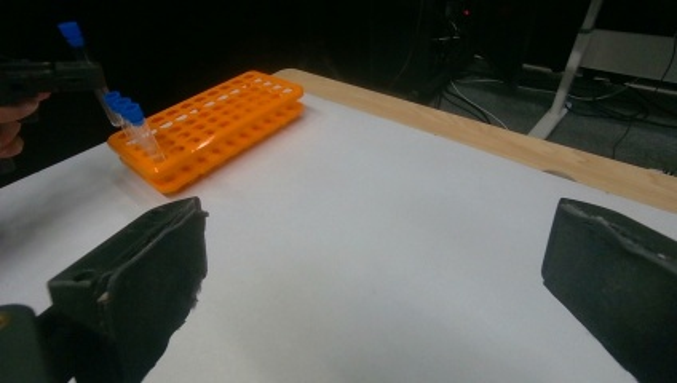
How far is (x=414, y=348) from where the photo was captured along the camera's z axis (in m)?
0.258

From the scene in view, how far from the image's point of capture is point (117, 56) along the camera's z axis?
38.10 inches

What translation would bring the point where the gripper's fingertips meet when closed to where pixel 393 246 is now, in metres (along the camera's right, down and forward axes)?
(0.045, 0.044, 0.219)

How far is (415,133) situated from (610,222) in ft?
1.355

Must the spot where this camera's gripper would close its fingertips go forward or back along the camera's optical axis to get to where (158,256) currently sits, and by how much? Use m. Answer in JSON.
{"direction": "back", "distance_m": 0.044}

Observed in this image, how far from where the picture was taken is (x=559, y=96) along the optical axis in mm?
1495

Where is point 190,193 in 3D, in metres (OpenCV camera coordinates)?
(-0.174, 0.002, 0.411)

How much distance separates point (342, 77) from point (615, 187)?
1.441 meters

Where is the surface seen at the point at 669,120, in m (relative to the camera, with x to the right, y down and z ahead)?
(1.437, -0.310, 1.489)

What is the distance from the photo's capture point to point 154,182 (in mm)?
394

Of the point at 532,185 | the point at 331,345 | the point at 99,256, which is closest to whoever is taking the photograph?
the point at 99,256

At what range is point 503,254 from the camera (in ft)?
1.030

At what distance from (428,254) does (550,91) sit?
1865 mm

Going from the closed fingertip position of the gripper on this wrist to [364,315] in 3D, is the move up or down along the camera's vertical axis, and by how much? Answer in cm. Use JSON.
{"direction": "down", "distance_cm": 9.2}

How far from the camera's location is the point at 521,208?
354 millimetres

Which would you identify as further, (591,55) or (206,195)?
(591,55)

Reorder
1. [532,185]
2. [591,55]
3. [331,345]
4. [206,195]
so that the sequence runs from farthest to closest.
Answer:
[591,55]
[206,195]
[532,185]
[331,345]

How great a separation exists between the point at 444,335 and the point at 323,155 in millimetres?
264

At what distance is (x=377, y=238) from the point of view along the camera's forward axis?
33.9 centimetres

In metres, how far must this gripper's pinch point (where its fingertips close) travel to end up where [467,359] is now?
0.197

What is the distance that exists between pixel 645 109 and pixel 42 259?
213.9 centimetres

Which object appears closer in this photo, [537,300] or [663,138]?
[537,300]

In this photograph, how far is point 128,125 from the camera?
35.8 cm

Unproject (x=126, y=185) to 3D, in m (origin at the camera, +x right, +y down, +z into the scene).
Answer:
(-0.265, -0.008, 0.433)

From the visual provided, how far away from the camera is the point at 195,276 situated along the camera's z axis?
82 mm

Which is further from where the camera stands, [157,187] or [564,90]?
[564,90]

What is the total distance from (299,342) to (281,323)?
23 mm
